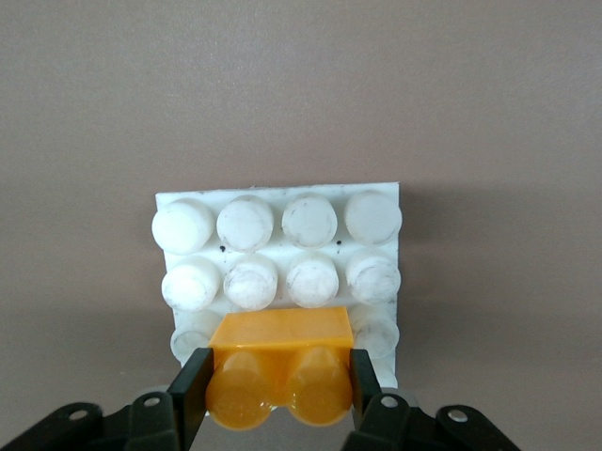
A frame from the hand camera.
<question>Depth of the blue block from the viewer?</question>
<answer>I'd need a view that shows the blue block, and this one doesn't.</answer>
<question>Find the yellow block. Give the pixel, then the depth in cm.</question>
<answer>(280, 334), 15.9cm</answer>
